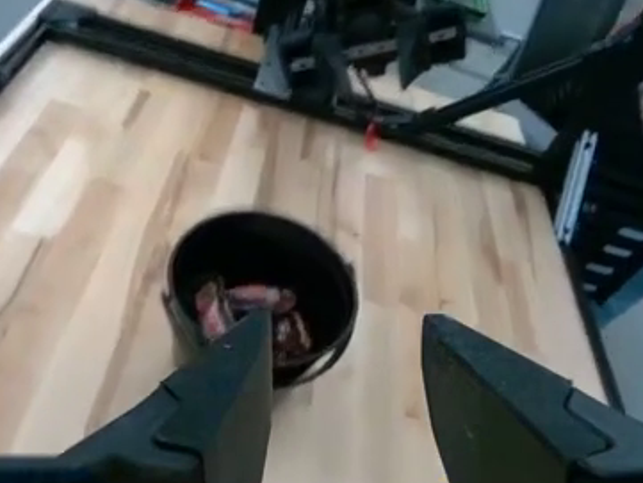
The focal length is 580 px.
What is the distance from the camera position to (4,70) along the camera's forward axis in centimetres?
65.1

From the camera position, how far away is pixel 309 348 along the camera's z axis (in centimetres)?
46.2

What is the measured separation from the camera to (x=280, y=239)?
1.627 ft

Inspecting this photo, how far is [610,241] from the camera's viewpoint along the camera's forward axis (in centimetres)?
92.4

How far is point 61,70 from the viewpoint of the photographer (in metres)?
0.707

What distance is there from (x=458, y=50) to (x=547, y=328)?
326 mm

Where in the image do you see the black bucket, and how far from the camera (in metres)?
[189,270], 0.459 metres

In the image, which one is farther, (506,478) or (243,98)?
(243,98)

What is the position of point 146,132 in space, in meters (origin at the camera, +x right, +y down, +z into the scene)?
(-0.209, -0.130, 0.680)

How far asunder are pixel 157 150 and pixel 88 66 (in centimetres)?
17.6

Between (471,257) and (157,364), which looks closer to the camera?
(157,364)

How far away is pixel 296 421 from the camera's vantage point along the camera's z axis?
49.3 centimetres

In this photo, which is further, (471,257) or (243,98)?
(243,98)

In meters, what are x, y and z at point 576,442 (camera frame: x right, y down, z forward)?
(0.027, 0.022, 0.063)

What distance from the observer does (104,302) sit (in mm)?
509

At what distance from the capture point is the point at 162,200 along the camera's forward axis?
24.19 inches

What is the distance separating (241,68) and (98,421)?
21.48 inches

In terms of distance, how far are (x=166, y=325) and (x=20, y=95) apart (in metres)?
0.354
